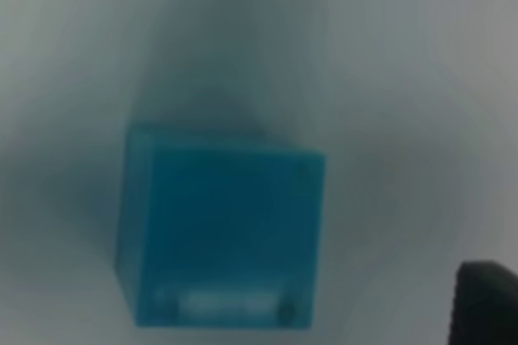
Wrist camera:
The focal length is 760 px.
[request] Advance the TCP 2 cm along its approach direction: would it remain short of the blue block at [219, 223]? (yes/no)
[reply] Yes
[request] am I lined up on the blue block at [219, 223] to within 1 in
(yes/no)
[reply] Yes
